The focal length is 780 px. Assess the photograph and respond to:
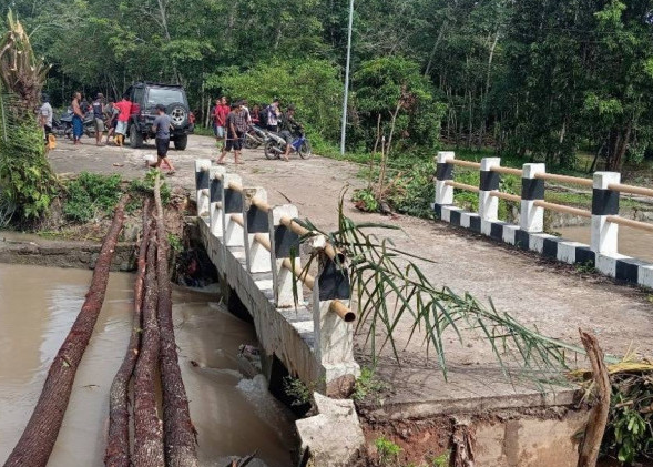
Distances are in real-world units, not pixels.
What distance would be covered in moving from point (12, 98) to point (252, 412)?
332 inches

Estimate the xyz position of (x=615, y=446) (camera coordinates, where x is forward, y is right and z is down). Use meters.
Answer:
(4.38, 1.62, 1.19)

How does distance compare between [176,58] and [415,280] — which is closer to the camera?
[415,280]

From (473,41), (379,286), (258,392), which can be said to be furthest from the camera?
(473,41)

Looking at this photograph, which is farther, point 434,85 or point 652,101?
point 434,85

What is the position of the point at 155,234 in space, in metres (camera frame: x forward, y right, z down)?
(11.57, -2.55, 0.02)

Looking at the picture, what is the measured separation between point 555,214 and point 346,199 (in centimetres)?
593

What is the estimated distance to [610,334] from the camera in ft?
18.8

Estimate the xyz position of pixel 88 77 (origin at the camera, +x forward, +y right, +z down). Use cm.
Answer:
(4314, -1325, -869)

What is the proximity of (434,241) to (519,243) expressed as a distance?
3.54 feet

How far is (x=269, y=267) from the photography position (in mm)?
7698

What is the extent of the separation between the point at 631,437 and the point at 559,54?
23788 millimetres

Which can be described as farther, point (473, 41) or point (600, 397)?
point (473, 41)

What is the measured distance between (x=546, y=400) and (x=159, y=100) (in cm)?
1833

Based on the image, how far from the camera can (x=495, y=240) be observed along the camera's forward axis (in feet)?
33.4

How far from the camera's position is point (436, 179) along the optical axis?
1219 centimetres

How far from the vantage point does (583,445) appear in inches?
148

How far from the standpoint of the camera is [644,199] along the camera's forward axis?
21124 mm

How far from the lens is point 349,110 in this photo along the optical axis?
27863 mm

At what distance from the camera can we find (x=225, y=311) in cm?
1007

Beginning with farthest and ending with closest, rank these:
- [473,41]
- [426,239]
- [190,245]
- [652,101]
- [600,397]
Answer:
[473,41] > [652,101] > [190,245] > [426,239] > [600,397]

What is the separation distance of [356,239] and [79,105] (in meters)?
18.6

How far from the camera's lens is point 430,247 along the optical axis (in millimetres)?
9538
